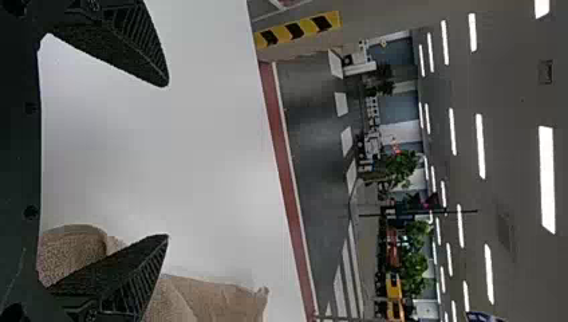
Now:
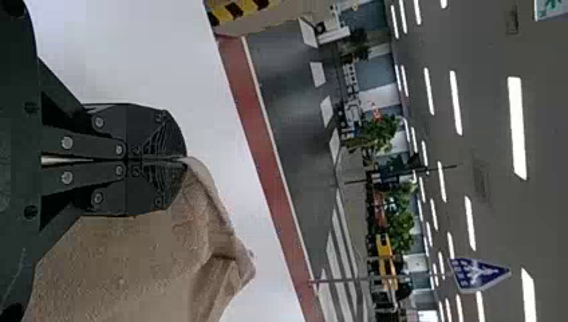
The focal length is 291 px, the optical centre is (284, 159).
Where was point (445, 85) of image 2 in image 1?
[470, 127]
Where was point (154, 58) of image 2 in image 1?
[203, 83]
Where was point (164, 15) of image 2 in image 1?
[216, 42]
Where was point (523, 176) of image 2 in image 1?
[551, 229]
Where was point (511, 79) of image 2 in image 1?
[542, 129]
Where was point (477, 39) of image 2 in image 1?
[507, 85]
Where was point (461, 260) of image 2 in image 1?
[479, 315]
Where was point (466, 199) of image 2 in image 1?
[486, 247]
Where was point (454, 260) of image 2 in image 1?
[471, 314]
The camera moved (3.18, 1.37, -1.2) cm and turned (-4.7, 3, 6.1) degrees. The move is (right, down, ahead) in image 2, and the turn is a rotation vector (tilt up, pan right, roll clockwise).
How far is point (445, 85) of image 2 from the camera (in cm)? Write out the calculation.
Match in image 1: (470, 127)
Lens distortion: small
Corrected for the turn = (470, 127) rotated by (4.7, -3, -6.1) degrees = (446, 85)
Parallax in x = 446 − 445 = 1 px, too small to triangulate
Depth by eye ≈ 636.5 cm
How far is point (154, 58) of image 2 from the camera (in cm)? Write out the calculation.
Match in image 1: (203, 83)
Lens distortion: small
Corrected for the turn = (203, 83) rotated by (4.7, -3, -6.1) degrees = (175, 66)
Parallax in x = 175 − 154 = 21 px
Pixels from centre = 175 − 284 = -109 px
Depth = (focal length × move right − pixels from centre × move ahead) / parallax = (291 × 3.18 − (-109) × (-1.2)) / 21 = (925.38 − 130.8) / 21 = 794.58 / 21 = 37.8 cm
